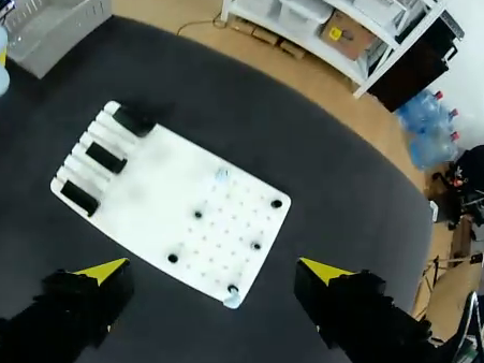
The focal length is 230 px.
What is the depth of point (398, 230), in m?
0.317
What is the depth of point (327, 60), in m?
1.269
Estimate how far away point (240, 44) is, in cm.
135.5
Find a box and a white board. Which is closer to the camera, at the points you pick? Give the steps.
Box: at (350, 39), depth: about 112.6 cm
White board: at (195, 216), depth: about 26.7 cm
Comparison: 26.7 < 112.6
Closer to the camera: white board
